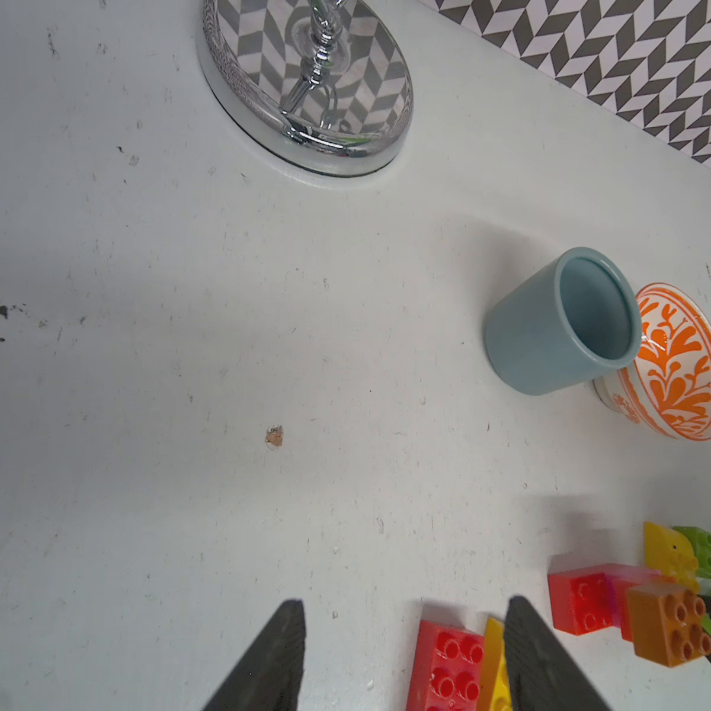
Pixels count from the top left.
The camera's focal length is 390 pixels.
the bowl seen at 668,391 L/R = right
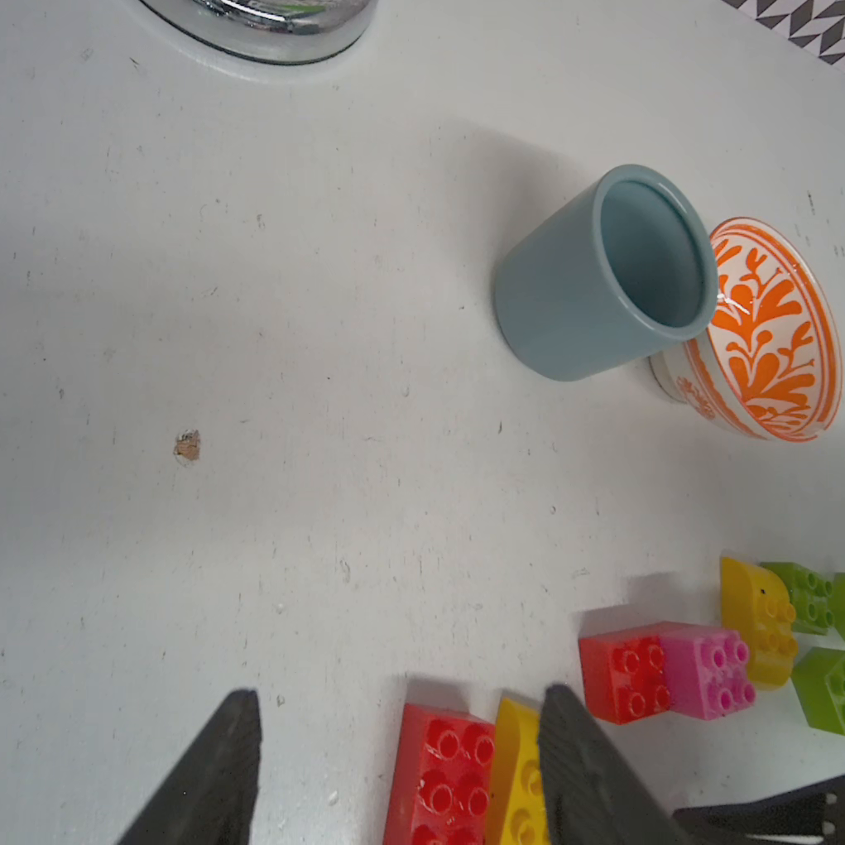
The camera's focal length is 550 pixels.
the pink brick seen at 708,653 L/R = right
